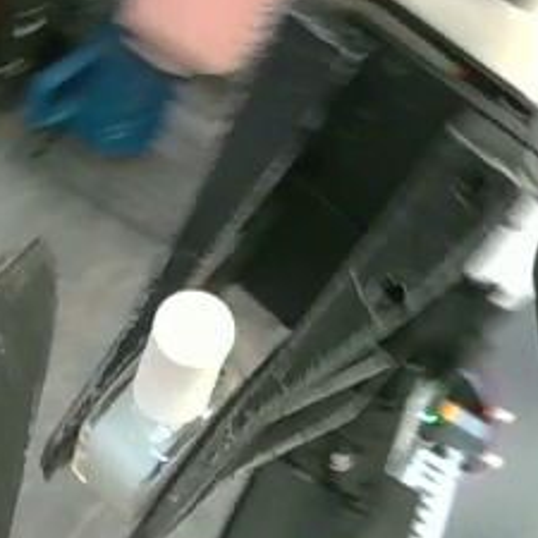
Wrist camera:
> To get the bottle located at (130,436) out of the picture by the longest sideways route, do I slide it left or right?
right
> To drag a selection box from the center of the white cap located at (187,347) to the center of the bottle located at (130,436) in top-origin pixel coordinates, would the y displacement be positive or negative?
positive
